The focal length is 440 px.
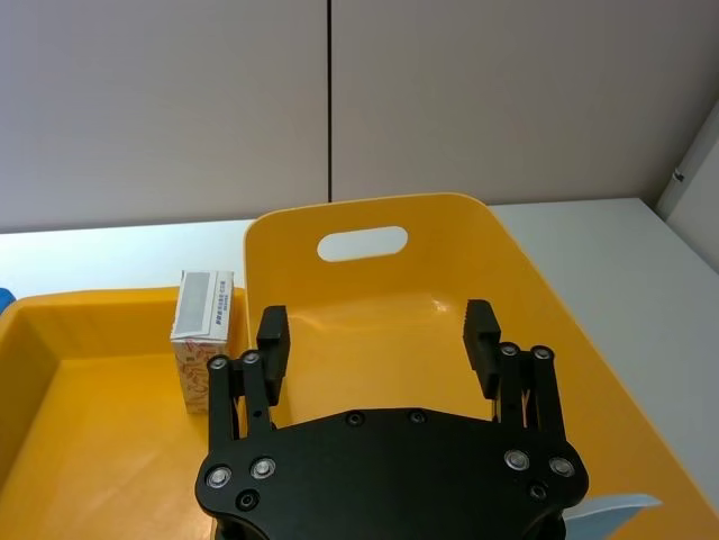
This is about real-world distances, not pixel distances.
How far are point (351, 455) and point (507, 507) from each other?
38mm

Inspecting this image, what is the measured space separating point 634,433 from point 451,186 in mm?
387

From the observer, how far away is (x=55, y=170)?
0.459 m

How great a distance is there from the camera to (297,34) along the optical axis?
1.337 ft

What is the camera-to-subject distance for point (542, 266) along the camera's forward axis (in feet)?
1.626

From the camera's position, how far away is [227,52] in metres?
0.408

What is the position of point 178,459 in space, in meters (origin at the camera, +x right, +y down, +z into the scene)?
(-0.131, 0.136, 0.316)

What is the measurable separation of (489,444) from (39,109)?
0.494m

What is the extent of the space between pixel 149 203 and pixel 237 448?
46.3 centimetres

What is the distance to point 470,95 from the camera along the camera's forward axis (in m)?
0.476

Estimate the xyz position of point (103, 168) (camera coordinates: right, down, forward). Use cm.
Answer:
(-27.2, -10.8, 46.6)

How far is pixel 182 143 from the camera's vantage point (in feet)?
1.514

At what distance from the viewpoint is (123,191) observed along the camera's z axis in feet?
1.606

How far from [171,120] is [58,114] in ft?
0.333

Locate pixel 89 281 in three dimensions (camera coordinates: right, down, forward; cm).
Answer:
(-27.5, 1.2, 44.5)

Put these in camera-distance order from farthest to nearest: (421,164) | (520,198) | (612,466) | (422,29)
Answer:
(520,198)
(421,164)
(422,29)
(612,466)

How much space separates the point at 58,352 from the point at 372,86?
1.241ft

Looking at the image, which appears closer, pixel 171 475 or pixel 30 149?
pixel 171 475

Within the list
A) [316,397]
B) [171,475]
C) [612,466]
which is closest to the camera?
[612,466]

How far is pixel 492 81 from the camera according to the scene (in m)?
0.469

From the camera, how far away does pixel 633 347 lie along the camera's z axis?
0.415 m

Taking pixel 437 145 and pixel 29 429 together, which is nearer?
pixel 29 429

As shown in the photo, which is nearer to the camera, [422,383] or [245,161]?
[422,383]
